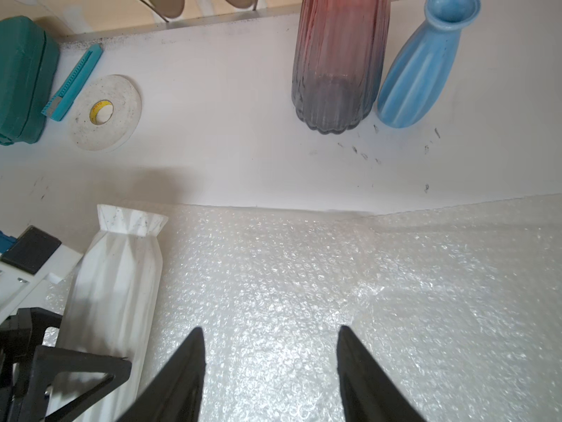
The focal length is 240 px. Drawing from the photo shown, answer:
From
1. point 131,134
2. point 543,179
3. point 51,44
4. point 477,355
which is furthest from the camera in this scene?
point 51,44

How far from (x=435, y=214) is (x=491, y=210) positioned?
0.190ft

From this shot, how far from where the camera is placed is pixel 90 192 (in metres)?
0.33

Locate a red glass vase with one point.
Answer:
(337, 65)

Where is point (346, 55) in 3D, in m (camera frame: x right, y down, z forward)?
(0.061, -0.137, 0.227)

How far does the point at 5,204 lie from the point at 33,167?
6.7 centimetres

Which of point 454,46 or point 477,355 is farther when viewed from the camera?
point 477,355

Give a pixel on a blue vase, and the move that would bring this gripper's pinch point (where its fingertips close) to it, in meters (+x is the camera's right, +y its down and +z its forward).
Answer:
(417, 72), offset (0.132, -0.169, 0.131)

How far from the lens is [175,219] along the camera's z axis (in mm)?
309

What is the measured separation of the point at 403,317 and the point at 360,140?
7.79 inches

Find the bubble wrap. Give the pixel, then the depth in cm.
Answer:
(289, 292), 27.6 cm

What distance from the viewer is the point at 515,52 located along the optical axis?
31.7 centimetres

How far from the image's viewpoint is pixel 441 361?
25.0cm

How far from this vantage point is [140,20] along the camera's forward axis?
0.39 metres

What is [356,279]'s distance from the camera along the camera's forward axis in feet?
0.90

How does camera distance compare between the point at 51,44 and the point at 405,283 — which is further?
the point at 51,44

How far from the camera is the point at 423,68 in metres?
0.22

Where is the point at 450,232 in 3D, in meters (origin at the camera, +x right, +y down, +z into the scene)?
(0.187, 0.022, 0.276)

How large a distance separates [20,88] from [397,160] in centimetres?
56.5

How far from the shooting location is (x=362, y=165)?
0.992 ft
